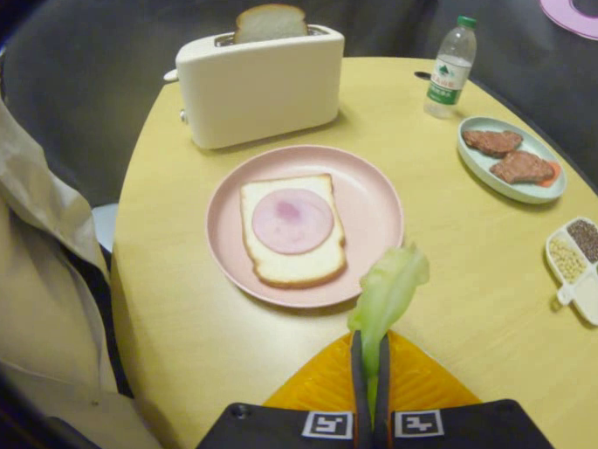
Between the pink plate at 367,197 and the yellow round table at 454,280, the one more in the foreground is the yellow round table.
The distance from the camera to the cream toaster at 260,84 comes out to 12.1 inches.
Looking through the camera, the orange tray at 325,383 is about 3.7 inches away.
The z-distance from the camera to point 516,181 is 12.6 inches.
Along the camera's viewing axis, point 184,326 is 10.0 inches out.
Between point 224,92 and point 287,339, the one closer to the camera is point 287,339.
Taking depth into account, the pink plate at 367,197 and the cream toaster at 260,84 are 8.1 inches apart.
